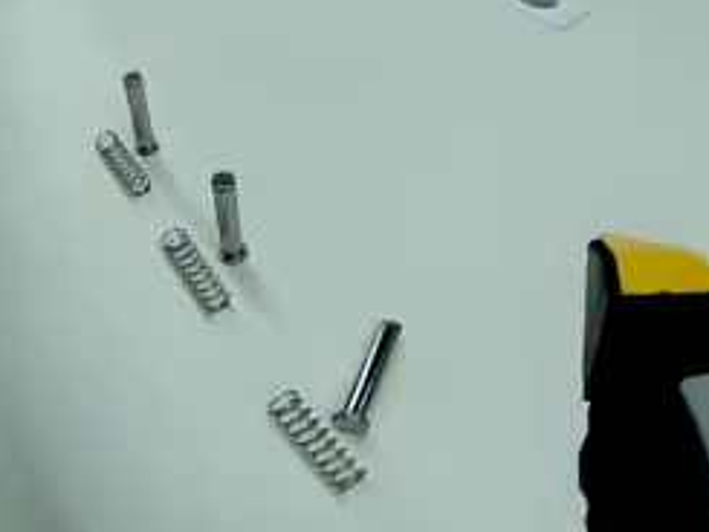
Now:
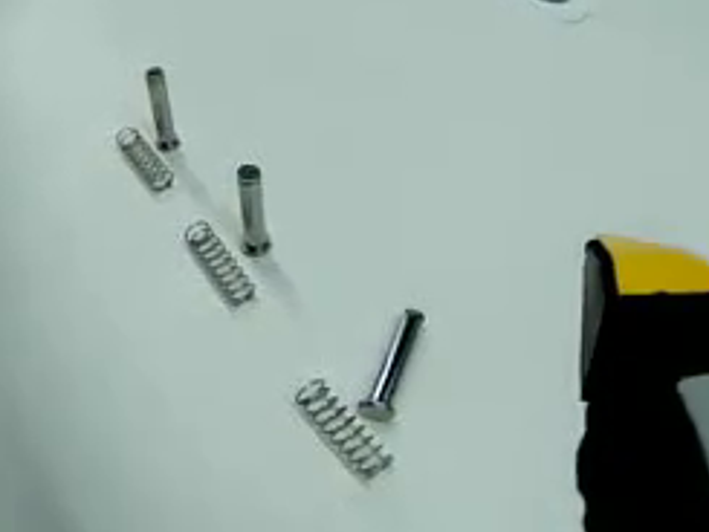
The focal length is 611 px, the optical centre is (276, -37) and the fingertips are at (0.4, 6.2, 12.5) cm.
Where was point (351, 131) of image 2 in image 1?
[333, 136]
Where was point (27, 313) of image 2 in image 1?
[22, 314]
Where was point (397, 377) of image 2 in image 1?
[373, 389]
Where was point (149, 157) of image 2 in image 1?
[127, 162]
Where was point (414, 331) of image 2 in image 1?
[391, 341]
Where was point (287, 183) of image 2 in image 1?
[267, 189]
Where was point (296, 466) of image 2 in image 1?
[272, 478]
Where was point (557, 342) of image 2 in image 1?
[540, 352]
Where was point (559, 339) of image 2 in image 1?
[543, 349]
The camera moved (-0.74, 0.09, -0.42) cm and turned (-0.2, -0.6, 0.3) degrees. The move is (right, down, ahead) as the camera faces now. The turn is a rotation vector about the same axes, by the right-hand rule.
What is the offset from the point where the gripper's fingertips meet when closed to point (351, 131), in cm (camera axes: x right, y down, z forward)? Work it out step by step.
In image 1: (333, 136)
Lens distortion: small
With the camera's turn undone = (333, 136) rotated by (0.2, 0.6, -0.3) degrees = (340, 134)
Shift in x = 340 - 351 = -11 px
Pixels from centre = 340 - 276 = 64 px
Depth = (focal length * move right - pixels from centre * move ahead) / shift = (611 * (-0.74) - 64 * (-0.42)) / (-11) = (-452.14 - (-26.88)) / (-11) = -425.26 / (-11) = 38.7 cm
Right of the camera ≈ 4.9 cm
Down from the camera ≈ 11.0 cm
Offset = (right, down, depth) - fingertips = (4.9, 11.0, 38.7) - (0.4, 6.2, 12.5) = (4.5, 4.8, 26.2) cm
Would the fingertips close on that exact spot? no
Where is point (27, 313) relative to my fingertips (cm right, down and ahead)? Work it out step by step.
In image 1: (22, 314)
Lens distortion: too large to triangulate
Depth ≈ 25.7 cm
Right of the camera ≈ -12.8 cm
Down from the camera ≈ 18.0 cm
Offset = (right, down, depth) - fingertips = (-12.8, 18.0, 25.7) - (0.4, 6.2, 12.5) = (-13.2, 11.8, 13.2) cm
Would the fingertips close on that exact spot? no
